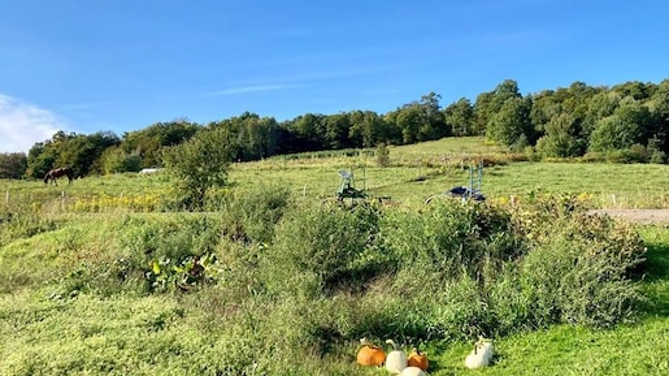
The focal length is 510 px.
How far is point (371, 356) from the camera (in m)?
5.363
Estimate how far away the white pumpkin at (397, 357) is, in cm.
509.8
